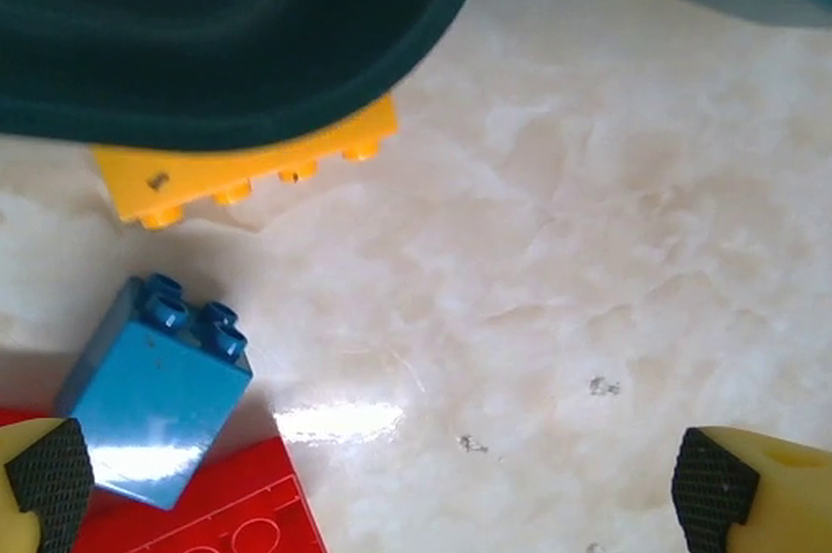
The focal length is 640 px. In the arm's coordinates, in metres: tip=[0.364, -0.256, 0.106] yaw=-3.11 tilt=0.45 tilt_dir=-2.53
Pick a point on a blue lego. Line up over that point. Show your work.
Blue lego: pixel (162, 374)
Going straight down, the gripper lands at: (256, 281)
Gap right in the image ~ -0.027 m
Gap up in the image ~ -0.010 m
Image right, in the arm's axes = (cos(yaw), sin(yaw)) = (cos(-3.11), sin(-3.11)) = (-1.000, -0.032)
Image up, in the arm's axes = (-sin(yaw), cos(yaw)) = (0.032, -1.000)
Move = gap right * image right + gap up * image up = -0.027 * (-1.000, -0.032) + (-0.010) * (0.032, -1.000) = (0.027, 0.011) m
Goal = tip + move = (0.364, -0.256) + (0.027, 0.011) = (0.391, -0.245) m
Distance to move = sqrt(0.027**2 + 0.011**2) = 0.029 m
Lined up to begin with (within 0.02 m)? 0.029 >= 0.02, so no
